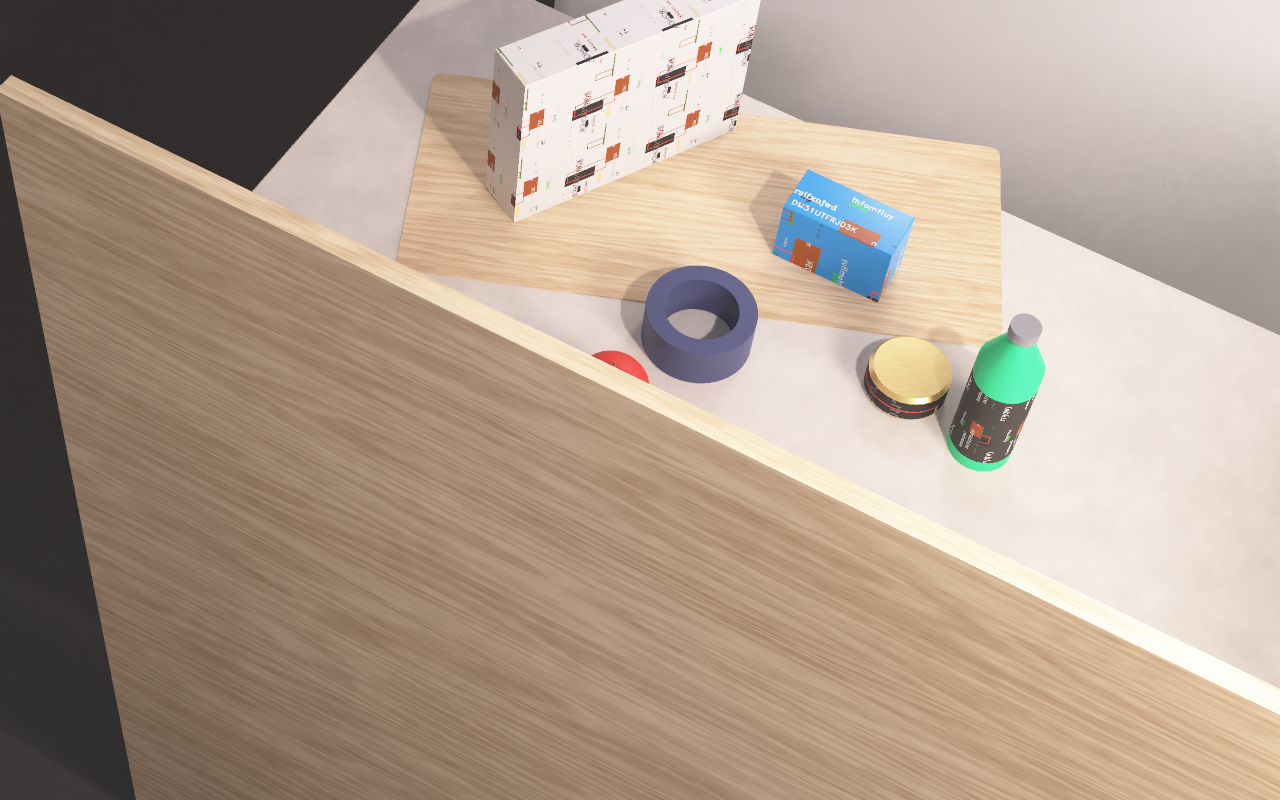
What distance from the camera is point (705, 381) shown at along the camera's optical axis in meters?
2.180

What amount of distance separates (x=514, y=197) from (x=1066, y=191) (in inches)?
32.45

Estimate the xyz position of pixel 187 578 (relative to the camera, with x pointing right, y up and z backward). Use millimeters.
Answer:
(-468, -184, -2249)

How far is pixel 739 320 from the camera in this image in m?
2.172

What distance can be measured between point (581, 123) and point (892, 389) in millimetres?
415

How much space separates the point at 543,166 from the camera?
2.232 meters

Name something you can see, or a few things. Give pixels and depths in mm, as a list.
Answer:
- bottle (998, 396): 2056 mm
- can (907, 377): 2170 mm

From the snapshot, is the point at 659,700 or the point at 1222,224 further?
the point at 1222,224

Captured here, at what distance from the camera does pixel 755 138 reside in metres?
2.384

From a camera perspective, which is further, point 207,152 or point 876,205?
point 207,152

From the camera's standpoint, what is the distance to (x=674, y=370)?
2173 millimetres

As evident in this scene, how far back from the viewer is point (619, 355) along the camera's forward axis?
210.9 cm

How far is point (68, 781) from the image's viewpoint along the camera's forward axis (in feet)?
9.421

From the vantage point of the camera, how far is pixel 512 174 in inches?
87.73

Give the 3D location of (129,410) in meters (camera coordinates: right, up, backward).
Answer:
(-0.479, -0.010, -2.040)

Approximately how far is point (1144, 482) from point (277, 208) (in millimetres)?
941

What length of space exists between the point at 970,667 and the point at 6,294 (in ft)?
6.835
